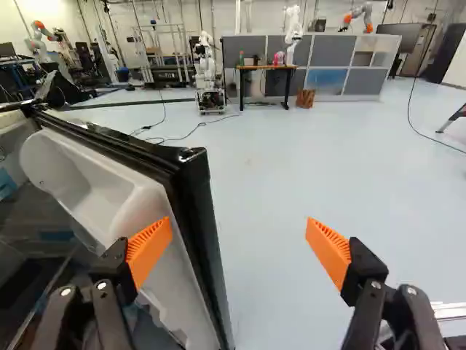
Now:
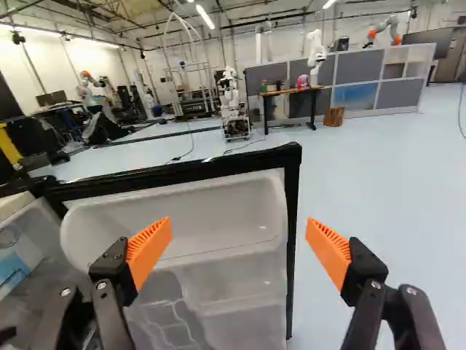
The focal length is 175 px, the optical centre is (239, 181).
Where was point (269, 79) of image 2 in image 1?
[246, 51]
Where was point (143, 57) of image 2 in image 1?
[106, 10]
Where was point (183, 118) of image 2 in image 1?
[154, 86]
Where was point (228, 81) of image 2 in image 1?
[204, 48]
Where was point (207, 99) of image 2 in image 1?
[181, 67]
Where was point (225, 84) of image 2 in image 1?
[201, 52]
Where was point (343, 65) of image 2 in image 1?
[318, 46]
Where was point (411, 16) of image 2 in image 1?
[388, 6]
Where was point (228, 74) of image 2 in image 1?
[204, 40]
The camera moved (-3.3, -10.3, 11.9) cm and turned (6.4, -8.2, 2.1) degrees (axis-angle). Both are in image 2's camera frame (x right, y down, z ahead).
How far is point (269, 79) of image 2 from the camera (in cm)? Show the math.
Same point in image 1: (246, 51)
Lens distortion: small
With the camera's turn undone = (246, 51) rotated by (-6.4, 8.2, -2.1) degrees = (266, 77)
Parallax in x = 266 − 269 = -3 px, too small to triangulate
Estimated depth ≈ 337.0 cm
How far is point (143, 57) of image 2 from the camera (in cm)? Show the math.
Same point in image 1: (106, 10)
Lens distortion: too large to triangulate
Estimated depth ≈ 701.8 cm
